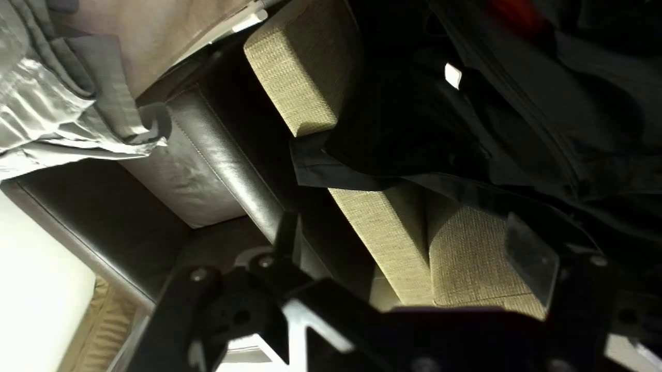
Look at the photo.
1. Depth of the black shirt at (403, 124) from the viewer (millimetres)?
709 millimeters
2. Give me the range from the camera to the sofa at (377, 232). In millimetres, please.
833 millimeters
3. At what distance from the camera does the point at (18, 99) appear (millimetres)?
291 millimeters
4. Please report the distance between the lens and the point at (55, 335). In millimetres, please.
1386 millimeters
